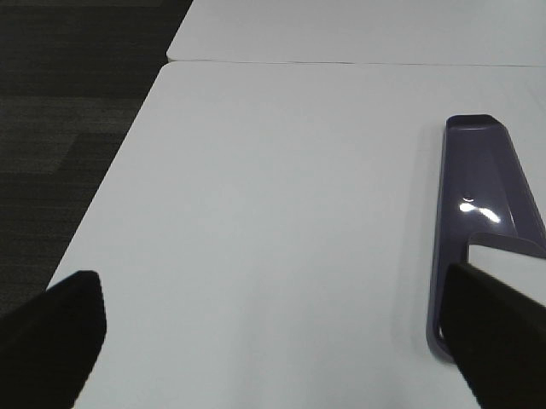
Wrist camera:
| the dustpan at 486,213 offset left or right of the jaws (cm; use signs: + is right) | 23 |
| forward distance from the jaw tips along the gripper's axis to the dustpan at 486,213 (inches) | 12 |
